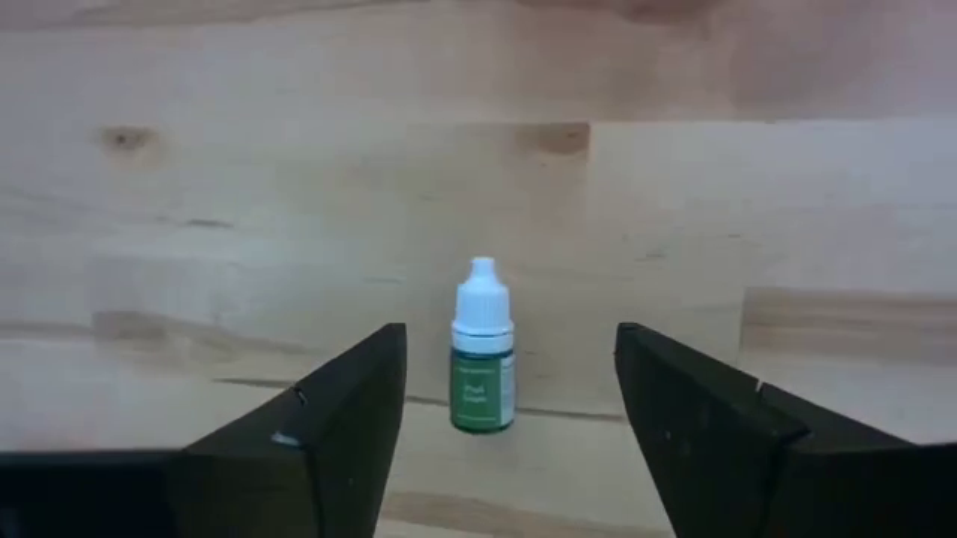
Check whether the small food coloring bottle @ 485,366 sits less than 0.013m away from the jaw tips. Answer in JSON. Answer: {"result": false}
